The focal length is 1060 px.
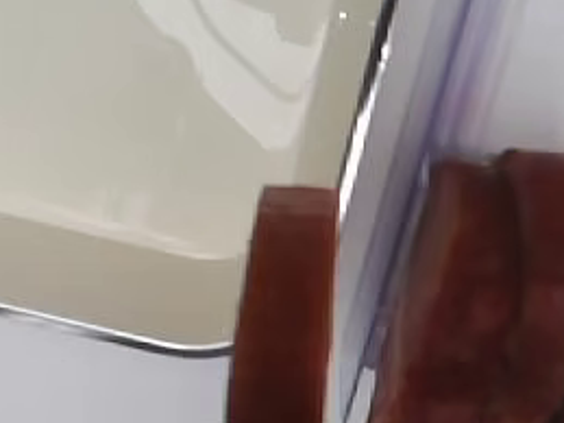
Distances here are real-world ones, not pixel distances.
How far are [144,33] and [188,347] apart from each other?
0.064 metres

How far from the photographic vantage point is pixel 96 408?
255 millimetres

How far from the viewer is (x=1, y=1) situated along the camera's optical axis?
8.49 inches

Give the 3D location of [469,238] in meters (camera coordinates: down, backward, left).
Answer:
(0.004, -0.171, -0.030)

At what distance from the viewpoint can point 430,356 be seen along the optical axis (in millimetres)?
173

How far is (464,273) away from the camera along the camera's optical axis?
0.169 m

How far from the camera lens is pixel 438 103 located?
0.217 meters

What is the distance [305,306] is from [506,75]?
113mm

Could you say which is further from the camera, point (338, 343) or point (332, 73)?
point (338, 343)

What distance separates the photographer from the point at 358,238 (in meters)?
0.230

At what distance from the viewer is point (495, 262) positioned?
0.170m

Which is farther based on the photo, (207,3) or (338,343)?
(338,343)

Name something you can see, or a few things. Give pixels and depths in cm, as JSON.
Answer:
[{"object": "meat patties", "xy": [530, 334], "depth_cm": 16.8}]

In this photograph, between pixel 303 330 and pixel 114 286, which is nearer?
pixel 303 330

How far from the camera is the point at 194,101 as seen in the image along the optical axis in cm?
22.0

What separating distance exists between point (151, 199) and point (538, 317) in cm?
9.5

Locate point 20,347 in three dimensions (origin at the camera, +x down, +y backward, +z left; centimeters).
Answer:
(3.2, -25.0, 6.2)

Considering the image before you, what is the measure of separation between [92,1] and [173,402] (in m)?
0.096
